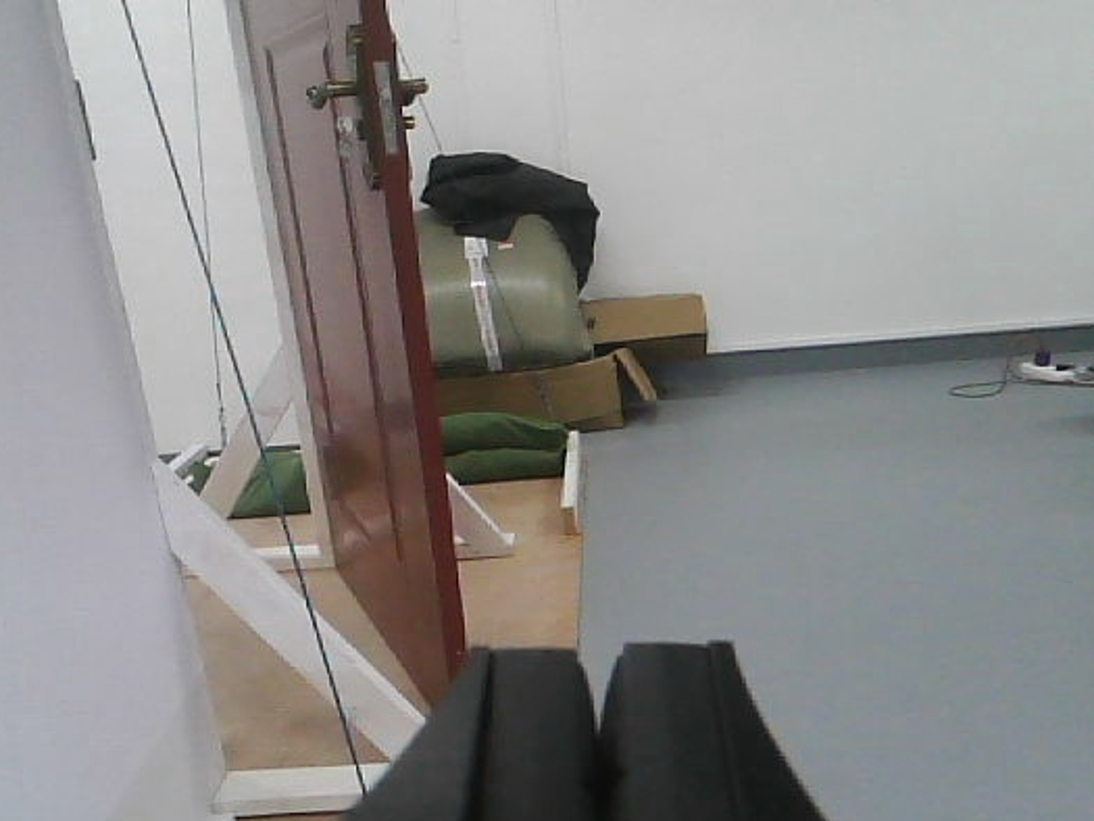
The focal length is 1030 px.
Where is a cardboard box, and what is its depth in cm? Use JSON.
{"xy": [661, 328], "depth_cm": 367.5}
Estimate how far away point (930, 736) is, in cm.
170.6
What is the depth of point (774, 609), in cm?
217.4
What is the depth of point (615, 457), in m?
3.232
